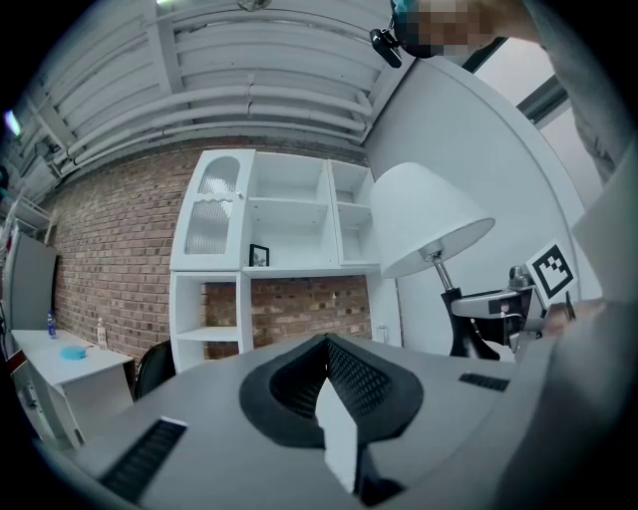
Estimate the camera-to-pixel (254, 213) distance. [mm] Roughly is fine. 716
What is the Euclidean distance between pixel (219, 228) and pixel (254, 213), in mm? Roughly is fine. 221
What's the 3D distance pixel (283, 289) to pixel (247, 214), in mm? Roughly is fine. 451
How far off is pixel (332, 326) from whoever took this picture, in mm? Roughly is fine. 867
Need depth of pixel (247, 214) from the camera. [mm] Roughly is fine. 637
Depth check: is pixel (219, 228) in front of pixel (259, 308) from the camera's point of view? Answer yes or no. yes
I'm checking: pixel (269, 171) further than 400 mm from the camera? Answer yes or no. yes
